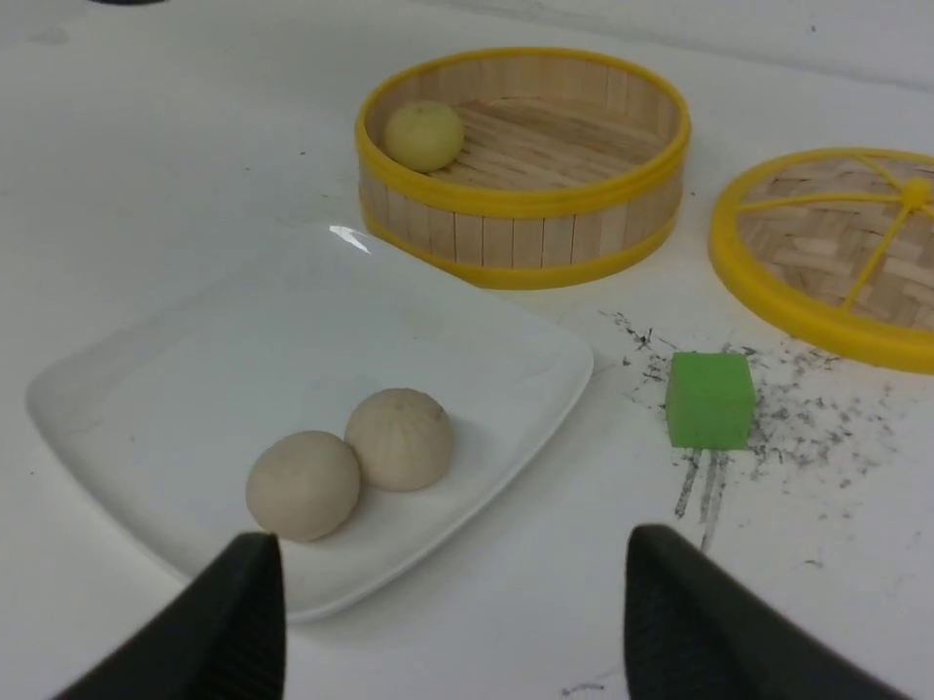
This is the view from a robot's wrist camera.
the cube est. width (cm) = 4
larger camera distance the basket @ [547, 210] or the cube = basket
